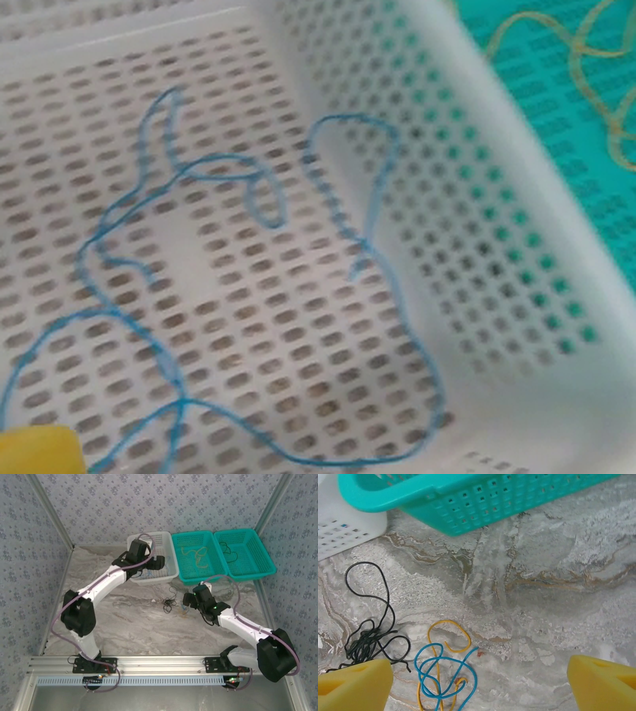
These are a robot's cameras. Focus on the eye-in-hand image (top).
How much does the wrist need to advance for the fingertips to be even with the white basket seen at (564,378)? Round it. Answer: 13 cm.
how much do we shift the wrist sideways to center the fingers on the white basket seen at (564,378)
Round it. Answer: 7 cm right.
